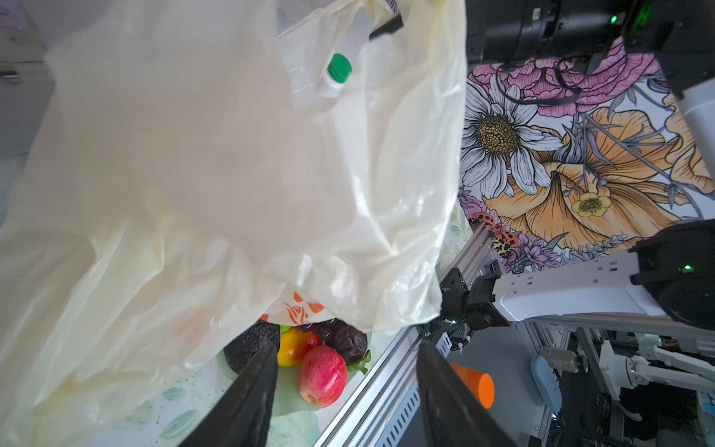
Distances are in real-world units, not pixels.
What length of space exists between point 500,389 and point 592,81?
692 mm

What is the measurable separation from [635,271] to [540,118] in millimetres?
411

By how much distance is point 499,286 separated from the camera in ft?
1.444

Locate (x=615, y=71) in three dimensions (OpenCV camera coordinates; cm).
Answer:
(50.6, -25.4, 47.4)

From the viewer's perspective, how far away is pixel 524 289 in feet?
1.301

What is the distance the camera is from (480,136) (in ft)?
2.230

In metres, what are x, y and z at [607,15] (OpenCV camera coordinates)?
(0.202, -0.145, 0.195)

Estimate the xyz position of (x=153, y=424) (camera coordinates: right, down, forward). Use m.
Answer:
(-0.217, 0.217, 0.279)

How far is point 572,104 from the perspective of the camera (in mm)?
532

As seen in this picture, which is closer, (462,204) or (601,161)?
(601,161)

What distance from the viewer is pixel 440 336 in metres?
0.546

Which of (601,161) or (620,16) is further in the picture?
(601,161)

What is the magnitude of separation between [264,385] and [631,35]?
31.8 centimetres

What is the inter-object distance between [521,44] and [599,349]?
144.3 centimetres

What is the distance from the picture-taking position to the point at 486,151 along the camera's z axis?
0.684 metres

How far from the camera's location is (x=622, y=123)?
494 millimetres

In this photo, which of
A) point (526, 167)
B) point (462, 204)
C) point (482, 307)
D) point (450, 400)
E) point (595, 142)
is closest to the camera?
point (450, 400)

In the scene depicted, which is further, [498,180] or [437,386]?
[498,180]

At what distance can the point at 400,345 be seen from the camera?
49.5 cm

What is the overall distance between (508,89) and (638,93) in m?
0.215

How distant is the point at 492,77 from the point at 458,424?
2.391ft

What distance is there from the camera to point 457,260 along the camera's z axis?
0.658m

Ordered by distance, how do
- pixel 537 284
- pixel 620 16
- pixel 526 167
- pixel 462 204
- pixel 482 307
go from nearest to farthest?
pixel 620 16 < pixel 537 284 < pixel 482 307 < pixel 526 167 < pixel 462 204
